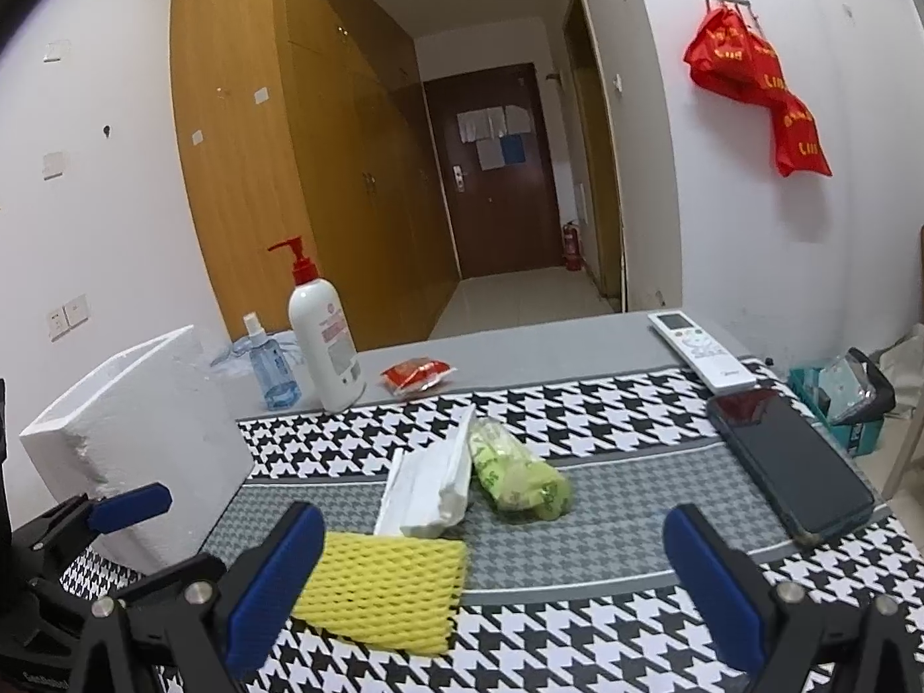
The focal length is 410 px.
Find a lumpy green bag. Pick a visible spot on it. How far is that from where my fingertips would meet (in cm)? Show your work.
Where the fingertips would meet: at (497, 500), depth ≈ 12.9 cm
Lumpy green bag: at (516, 478), depth ≈ 25.2 cm
Forward = object depth − fingertip depth = 25.2 − 12.9 = 12.3 cm
Right of the fingertips ≈ 1.4 cm
Down from the fingertips ≈ 2.0 cm
Total distance = √(forward² + right² + down²) = √(12.3² + 1.4² + 2.0²) = 12.5 cm
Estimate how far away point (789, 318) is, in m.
1.22
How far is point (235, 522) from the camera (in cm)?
29.6
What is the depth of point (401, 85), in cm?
242.4
